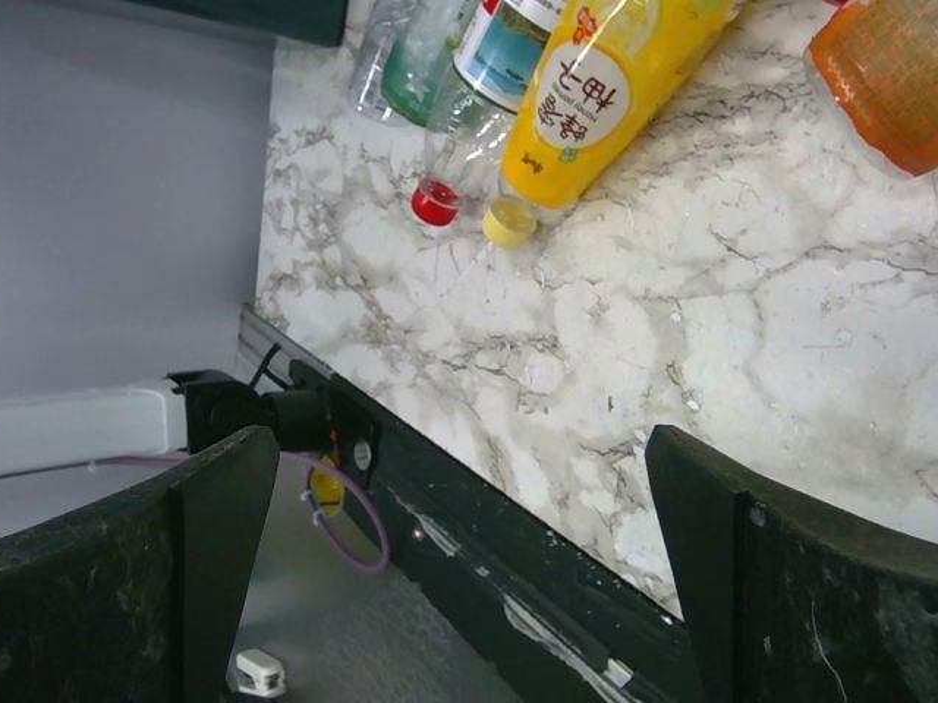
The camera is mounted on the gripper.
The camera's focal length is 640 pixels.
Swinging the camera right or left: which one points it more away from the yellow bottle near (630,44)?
Left
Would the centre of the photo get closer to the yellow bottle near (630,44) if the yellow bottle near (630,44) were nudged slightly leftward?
Yes
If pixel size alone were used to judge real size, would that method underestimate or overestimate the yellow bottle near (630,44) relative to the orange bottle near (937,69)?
Underestimate
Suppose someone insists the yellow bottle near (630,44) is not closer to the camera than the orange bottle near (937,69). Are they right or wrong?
Right
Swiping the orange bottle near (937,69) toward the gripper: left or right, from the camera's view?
Left
